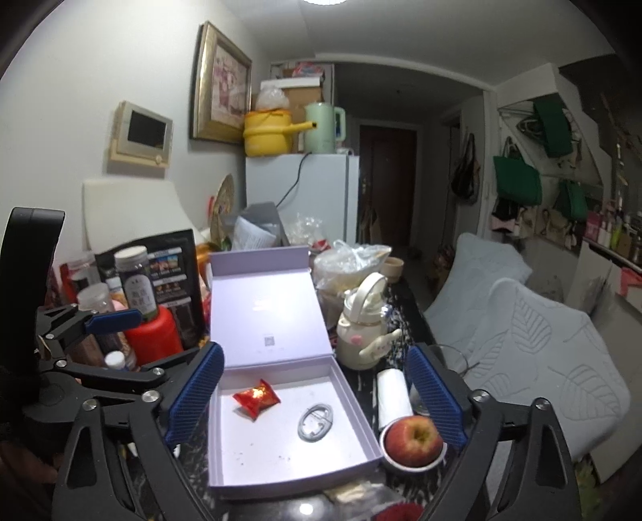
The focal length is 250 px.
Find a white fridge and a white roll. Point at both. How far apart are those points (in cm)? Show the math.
White fridge: pixel (309, 192), depth ≈ 103.8 cm
White roll: pixel (393, 395), depth ≈ 37.4 cm
Gap in the image plane ≈ 58.4 cm
Depth gap = 103.8 − 37.4 = 66.4 cm
Total distance = √(gap in the image plane² + depth gap²) = √(58.4² + 66.4²) = 88.4 cm
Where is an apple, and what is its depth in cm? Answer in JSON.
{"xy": [414, 440], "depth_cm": 24.1}
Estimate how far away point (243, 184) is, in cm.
120.0
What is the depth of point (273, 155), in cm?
98.6
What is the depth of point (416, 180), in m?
3.450
